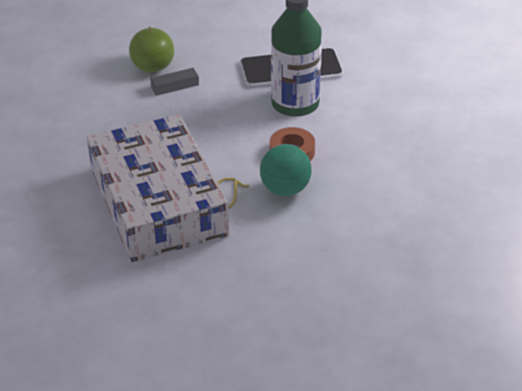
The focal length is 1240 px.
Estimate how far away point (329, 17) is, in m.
1.90
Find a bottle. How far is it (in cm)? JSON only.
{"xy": [296, 60], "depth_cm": 165.5}
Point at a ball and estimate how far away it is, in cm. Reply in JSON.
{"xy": [285, 170], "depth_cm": 154.9}
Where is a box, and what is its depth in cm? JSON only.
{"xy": [157, 187], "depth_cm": 152.2}
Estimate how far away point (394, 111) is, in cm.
172.6
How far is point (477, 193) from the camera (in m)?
1.60
